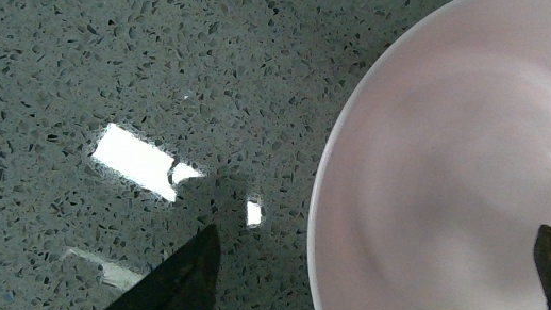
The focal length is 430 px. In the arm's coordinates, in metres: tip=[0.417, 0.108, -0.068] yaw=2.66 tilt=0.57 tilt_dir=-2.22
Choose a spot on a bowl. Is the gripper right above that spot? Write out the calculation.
Bowl: pixel (494, 178)
Spot straight below the gripper: (350, 219)
Offset right in the picture: about 0.046 m
Offset up in the picture: about 0.013 m
Picture right, in the arm's axes = (cos(yaw), sin(yaw)) = (cos(2.66), sin(2.66)) = (-0.886, 0.463)
Picture up, in the arm's axes = (-sin(yaw), cos(yaw)) = (-0.463, -0.886)
Move = offset right * picture right + offset up * picture up = 0.046 * (-0.886, 0.463) + 0.013 * (-0.463, -0.886) = (-0.047, 0.010) m
Target = tip + move = (0.417, 0.108) + (-0.047, 0.010) = (0.370, 0.118) m
Length of the move = sqrt((-0.047)^2 + 0.010^2) = 0.048 m
Lined up (within 0.02 m)? 0.048 >= 0.02, so no
